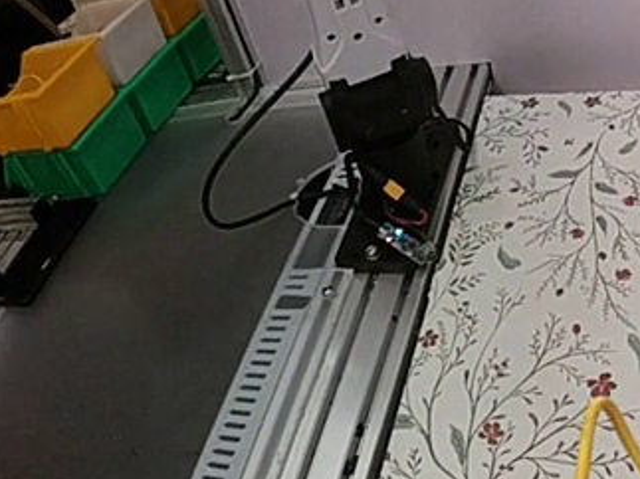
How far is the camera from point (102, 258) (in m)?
0.69

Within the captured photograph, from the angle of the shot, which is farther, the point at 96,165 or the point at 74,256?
the point at 96,165

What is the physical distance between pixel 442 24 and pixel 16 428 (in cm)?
59.6

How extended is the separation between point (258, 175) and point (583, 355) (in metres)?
0.40

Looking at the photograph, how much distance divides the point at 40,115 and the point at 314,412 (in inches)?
18.19

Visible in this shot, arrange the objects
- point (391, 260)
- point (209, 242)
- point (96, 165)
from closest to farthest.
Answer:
point (391, 260) → point (209, 242) → point (96, 165)

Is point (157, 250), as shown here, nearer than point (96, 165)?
Yes

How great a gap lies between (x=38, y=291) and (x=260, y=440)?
1.178ft

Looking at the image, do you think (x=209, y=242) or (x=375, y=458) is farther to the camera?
(x=209, y=242)

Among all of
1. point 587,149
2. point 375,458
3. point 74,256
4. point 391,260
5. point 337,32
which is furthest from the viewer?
point 74,256

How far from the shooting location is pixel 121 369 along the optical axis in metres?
0.56

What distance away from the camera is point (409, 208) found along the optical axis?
21.11 inches

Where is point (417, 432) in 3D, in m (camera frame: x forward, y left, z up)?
(0.421, -0.061, -0.125)

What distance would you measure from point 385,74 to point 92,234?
411 mm

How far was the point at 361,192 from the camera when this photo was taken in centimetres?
59.2

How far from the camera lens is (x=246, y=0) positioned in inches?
30.19

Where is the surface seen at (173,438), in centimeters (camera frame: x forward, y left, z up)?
(48.4, 11.2, -14.6)

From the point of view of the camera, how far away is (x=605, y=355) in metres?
0.41

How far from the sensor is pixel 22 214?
800mm

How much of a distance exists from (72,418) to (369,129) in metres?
0.34

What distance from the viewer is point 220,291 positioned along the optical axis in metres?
0.59

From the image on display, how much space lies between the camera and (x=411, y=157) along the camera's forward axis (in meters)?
0.55

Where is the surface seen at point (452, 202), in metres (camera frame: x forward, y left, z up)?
(0.575, -0.114, 0.032)
